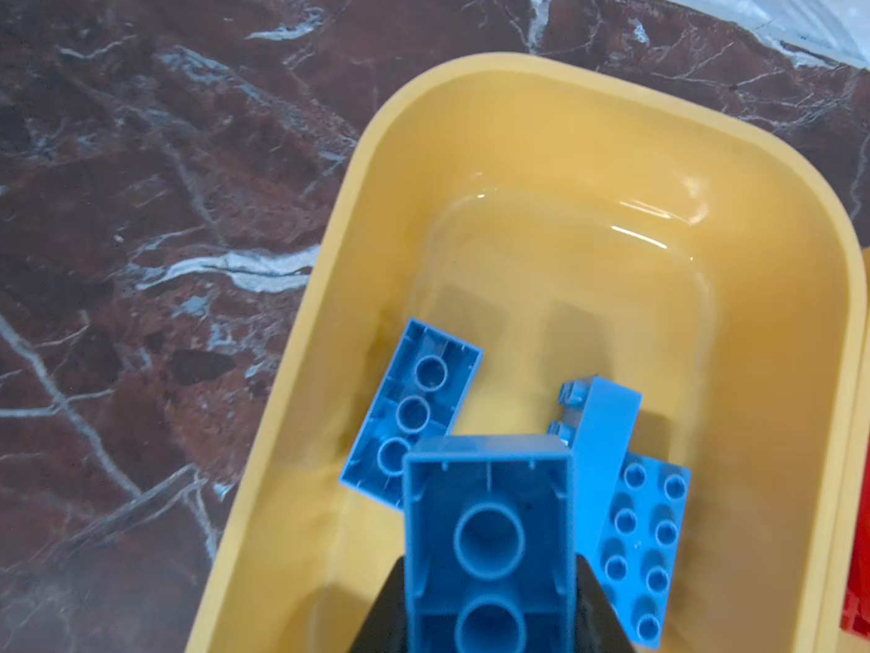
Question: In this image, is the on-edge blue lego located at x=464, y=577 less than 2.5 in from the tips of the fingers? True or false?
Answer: true

